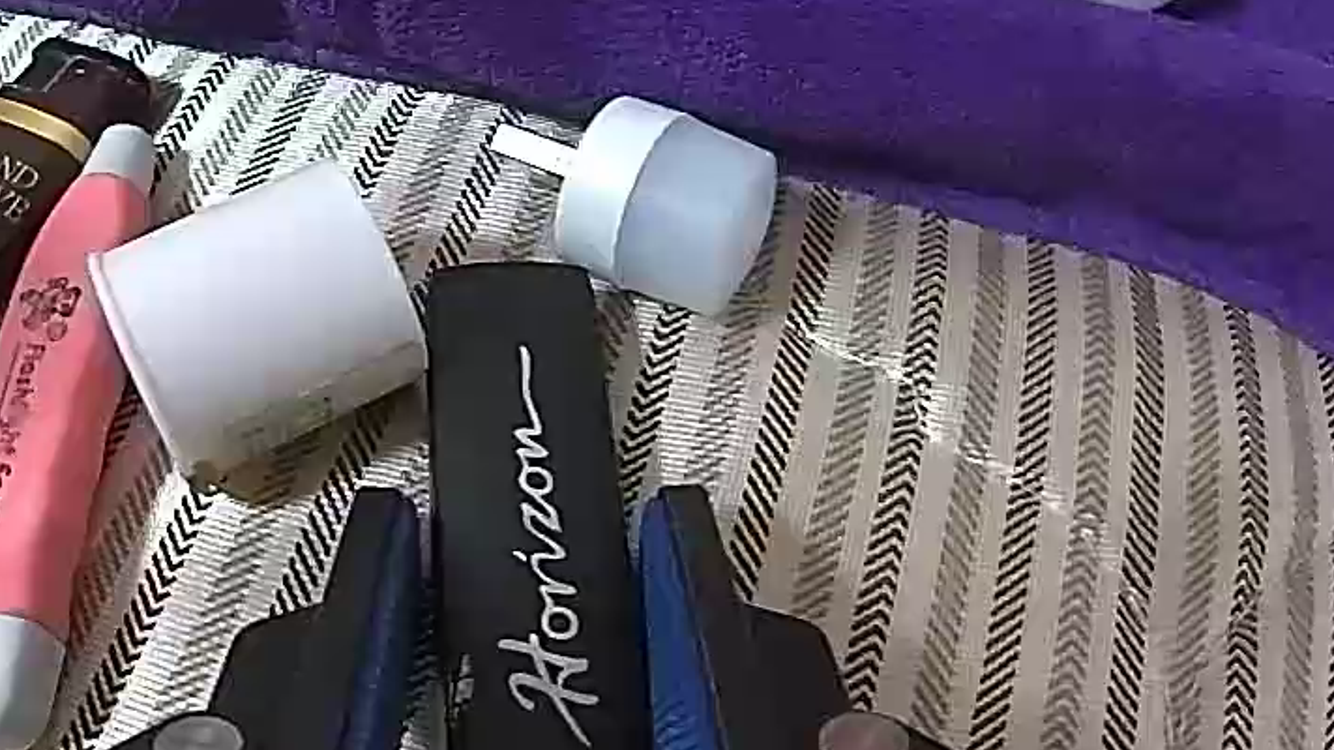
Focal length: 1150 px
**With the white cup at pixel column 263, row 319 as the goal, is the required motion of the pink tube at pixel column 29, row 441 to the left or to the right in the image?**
right

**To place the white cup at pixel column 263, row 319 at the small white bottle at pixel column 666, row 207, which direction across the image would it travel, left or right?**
right

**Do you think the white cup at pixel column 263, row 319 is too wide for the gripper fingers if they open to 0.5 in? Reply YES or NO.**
YES

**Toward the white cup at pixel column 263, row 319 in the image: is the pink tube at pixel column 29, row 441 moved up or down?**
up

